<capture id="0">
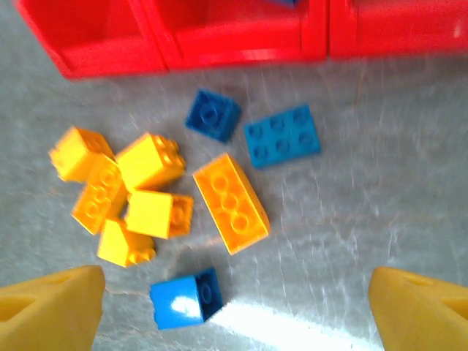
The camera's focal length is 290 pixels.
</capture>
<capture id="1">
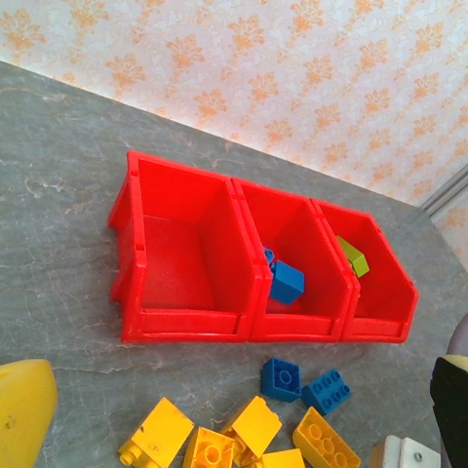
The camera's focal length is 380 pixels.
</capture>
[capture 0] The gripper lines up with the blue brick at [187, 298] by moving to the left.
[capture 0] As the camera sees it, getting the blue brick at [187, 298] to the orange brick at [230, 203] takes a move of 3 cm to the right, 6 cm up and 1 cm forward.
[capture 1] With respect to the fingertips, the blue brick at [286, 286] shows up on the right side of the frame.
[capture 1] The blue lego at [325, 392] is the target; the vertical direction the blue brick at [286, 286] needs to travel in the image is down.
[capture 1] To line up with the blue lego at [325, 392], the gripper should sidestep right.
